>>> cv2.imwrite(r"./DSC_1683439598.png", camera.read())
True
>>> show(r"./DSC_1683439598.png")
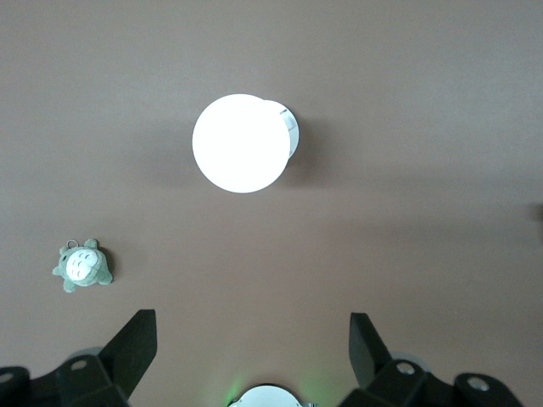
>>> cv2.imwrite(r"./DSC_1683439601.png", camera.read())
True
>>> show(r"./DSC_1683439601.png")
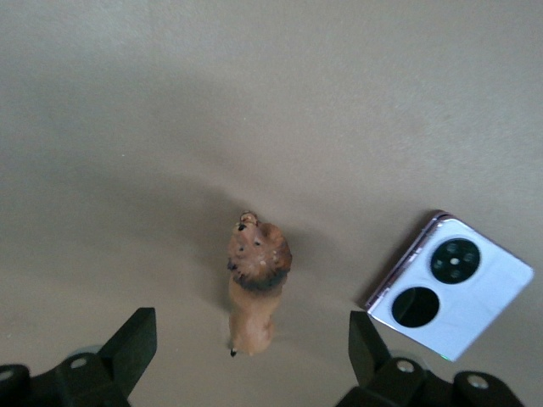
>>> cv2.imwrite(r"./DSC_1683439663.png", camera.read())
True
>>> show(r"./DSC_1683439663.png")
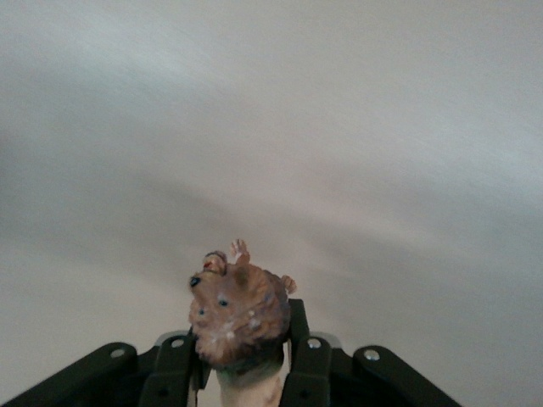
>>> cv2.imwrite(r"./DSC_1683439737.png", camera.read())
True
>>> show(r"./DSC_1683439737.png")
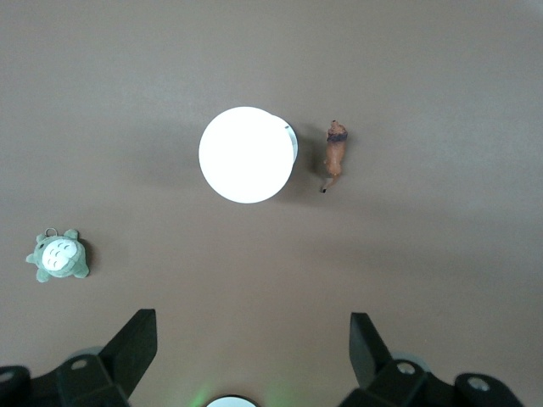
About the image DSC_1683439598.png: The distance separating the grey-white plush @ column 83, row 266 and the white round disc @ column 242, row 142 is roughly 17.9 inches.
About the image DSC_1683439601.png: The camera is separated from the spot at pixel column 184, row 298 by 9.3 inches.
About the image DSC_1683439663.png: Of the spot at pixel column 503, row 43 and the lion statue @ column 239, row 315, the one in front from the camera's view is the lion statue @ column 239, row 315.
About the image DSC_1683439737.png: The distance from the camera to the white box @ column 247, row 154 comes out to 15.6 inches.
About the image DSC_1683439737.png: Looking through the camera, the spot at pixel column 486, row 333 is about 26.5 inches away.
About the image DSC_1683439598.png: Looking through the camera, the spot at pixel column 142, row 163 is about 25.1 inches away.
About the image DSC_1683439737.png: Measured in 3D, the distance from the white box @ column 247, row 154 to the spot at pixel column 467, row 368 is 26.2 inches.
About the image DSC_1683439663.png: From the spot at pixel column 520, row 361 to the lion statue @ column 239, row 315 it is 10.1 inches.
